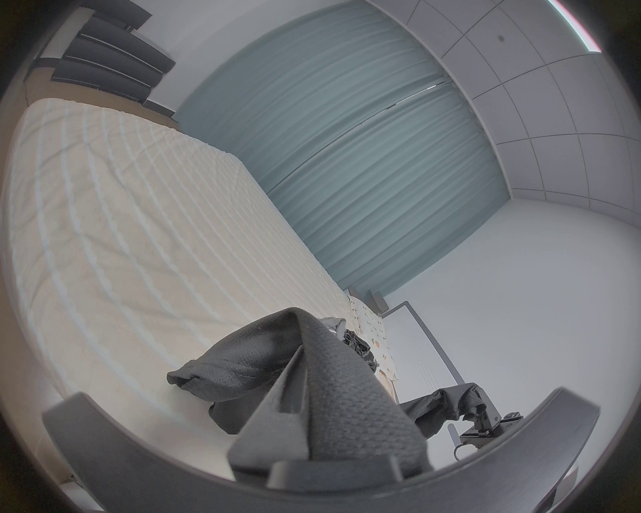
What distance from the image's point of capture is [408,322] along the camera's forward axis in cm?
138.4

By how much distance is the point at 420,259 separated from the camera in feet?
5.943

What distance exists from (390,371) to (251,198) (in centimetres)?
148.5

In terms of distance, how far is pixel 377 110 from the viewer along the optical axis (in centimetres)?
133.7

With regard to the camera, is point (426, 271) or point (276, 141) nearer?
point (276, 141)

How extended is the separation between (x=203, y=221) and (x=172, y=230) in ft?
0.454

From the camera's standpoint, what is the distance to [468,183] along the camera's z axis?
59.33 inches

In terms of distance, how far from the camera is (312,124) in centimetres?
141.3

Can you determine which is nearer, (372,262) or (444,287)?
(444,287)

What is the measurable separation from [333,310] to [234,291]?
0.723m

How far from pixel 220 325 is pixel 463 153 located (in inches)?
98.36

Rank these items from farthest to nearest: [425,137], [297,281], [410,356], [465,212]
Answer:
[465,212] > [425,137] > [410,356] > [297,281]

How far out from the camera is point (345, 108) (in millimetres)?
1349

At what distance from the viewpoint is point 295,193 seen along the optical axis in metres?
1.626

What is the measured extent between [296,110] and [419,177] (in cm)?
139.8

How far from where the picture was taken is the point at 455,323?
3.500 ft

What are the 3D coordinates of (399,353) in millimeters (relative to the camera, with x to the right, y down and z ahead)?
(634, 771, 1190)

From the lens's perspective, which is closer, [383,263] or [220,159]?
[220,159]

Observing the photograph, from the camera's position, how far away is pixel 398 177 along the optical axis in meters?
1.545

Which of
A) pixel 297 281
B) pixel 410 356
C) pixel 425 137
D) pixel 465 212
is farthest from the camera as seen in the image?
pixel 465 212

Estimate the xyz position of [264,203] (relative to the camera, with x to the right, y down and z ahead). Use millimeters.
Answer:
(-388, -368, 1157)

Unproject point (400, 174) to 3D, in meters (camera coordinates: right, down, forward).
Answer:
(0.811, -0.810, 1.537)

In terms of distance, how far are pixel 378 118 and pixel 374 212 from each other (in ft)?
3.166
